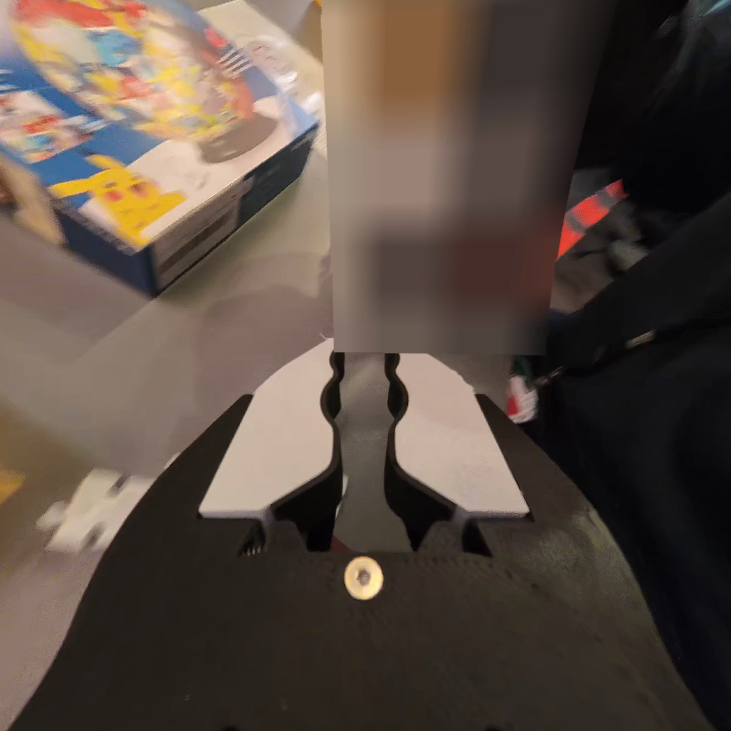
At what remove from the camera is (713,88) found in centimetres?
23.6

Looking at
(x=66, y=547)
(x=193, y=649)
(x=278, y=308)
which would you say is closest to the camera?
(x=193, y=649)

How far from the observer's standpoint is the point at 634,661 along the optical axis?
0.143 feet

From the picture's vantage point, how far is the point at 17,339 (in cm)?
15.2

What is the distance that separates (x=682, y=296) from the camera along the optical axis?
0.24 meters

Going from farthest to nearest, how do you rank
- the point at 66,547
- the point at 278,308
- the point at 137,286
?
the point at 278,308 → the point at 137,286 → the point at 66,547

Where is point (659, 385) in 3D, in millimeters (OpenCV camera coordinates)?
(219, 15, 228)

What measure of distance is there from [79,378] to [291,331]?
4.62 inches

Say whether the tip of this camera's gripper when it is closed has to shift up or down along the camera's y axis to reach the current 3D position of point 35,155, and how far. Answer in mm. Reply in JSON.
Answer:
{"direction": "up", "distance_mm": 85}

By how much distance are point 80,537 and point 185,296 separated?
13.5 cm

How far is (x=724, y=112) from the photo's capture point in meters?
0.24

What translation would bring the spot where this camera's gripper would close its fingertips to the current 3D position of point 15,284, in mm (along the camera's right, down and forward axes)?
(-182, -32, 17)

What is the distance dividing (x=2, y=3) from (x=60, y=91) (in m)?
0.06

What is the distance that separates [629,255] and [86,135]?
7.187 feet

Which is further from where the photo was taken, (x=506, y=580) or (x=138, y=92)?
(x=138, y=92)

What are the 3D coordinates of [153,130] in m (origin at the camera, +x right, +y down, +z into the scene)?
(-0.120, -0.133, 0.173)

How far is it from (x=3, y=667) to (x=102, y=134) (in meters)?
0.24

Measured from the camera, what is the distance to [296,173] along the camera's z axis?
27.3cm

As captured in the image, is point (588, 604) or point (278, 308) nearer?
point (588, 604)

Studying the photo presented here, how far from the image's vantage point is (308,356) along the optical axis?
0.11 metres

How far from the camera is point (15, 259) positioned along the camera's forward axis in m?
0.16

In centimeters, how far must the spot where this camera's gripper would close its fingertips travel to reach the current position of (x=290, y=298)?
11.2

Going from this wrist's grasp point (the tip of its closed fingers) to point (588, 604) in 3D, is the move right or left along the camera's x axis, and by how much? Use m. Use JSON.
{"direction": "right", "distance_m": 0.036}

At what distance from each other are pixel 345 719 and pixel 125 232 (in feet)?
0.62

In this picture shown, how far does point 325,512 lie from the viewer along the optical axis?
0.242 ft

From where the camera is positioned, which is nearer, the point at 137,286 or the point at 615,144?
the point at 137,286

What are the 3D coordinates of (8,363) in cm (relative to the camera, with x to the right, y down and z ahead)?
(-17.1, -0.1, 14.7)
